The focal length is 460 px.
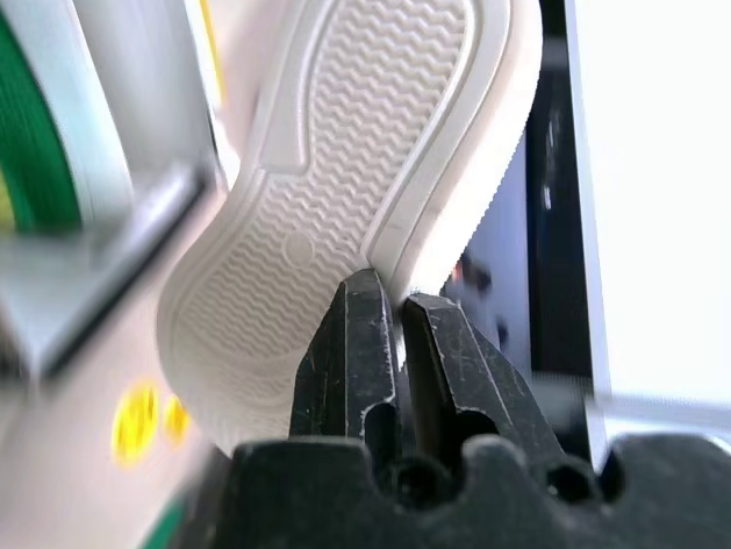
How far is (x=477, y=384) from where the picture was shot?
0.221 ft

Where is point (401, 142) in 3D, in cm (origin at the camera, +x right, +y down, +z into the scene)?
(0.8, -2.9, 10.0)

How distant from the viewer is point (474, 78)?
0.302 feet

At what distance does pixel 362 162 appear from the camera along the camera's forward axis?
10.5 centimetres

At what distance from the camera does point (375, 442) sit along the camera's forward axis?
0.06 meters

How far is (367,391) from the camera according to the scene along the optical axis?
0.209ft

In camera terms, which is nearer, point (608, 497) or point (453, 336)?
point (608, 497)

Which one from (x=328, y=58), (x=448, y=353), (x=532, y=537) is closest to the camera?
(x=532, y=537)

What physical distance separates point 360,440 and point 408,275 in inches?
1.68

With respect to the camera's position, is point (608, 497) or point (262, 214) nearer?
point (608, 497)

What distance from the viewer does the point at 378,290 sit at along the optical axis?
0.09 meters

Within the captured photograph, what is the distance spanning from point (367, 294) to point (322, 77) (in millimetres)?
53

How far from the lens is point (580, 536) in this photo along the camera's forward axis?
0.155 feet

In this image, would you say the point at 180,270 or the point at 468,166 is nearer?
the point at 468,166

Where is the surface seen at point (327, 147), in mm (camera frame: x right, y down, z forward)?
(-9, -30, 107)

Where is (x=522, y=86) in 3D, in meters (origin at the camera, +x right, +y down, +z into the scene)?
(0.032, -0.038, 0.093)

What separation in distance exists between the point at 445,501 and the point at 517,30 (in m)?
0.09

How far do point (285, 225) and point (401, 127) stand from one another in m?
0.04

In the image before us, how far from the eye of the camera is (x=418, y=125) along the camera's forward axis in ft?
0.32

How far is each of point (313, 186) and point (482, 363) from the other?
0.197 ft

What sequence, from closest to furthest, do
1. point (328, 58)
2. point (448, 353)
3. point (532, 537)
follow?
1. point (532, 537)
2. point (448, 353)
3. point (328, 58)

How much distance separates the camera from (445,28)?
0.304 ft

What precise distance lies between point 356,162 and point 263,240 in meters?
0.03
